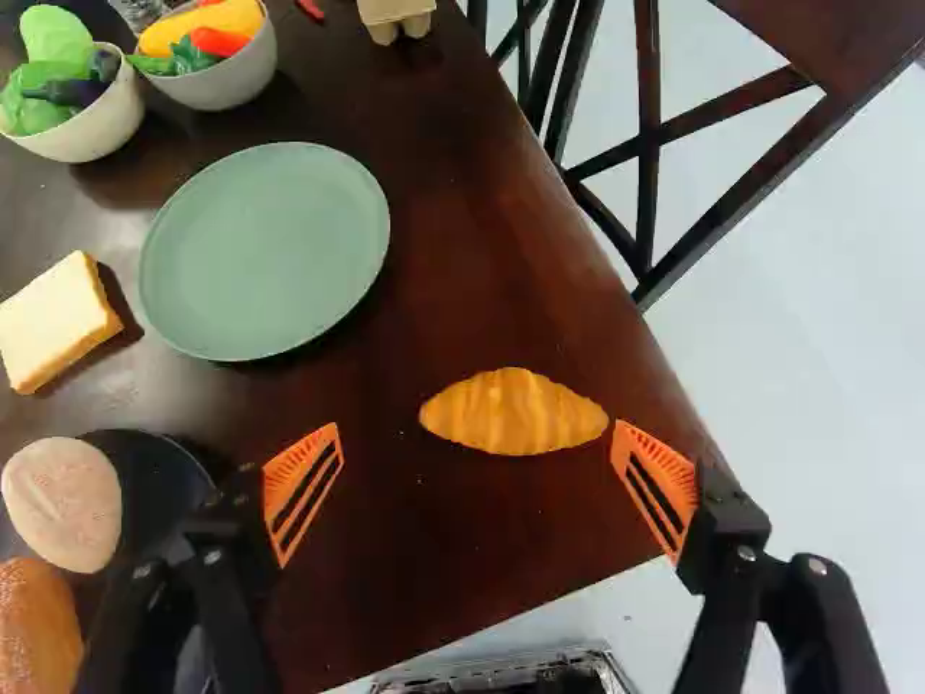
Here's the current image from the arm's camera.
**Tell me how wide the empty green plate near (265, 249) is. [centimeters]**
25.6 cm

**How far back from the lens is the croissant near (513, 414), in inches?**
9.6 in

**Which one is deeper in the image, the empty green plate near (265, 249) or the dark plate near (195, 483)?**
the empty green plate

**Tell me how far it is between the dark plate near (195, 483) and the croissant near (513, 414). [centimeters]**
25.9 cm

